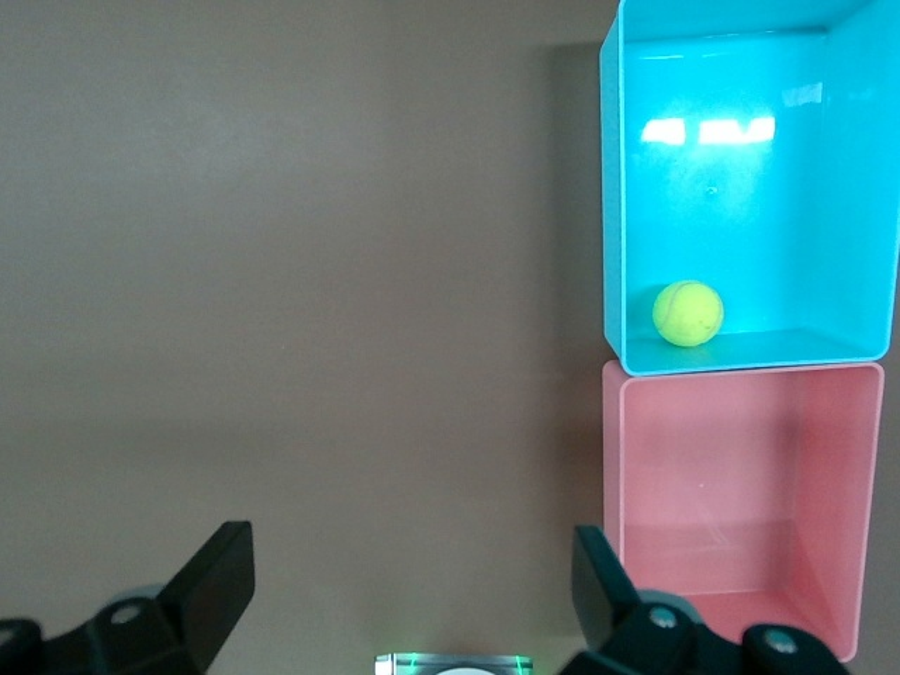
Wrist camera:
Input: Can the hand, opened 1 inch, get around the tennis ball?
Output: no
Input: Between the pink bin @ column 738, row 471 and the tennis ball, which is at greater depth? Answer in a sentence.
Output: Of the pink bin @ column 738, row 471 and the tennis ball, the one farther from the camera is the pink bin.
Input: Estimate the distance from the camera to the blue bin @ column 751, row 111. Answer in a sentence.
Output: Looking through the camera, the blue bin @ column 751, row 111 is about 21.4 inches away.
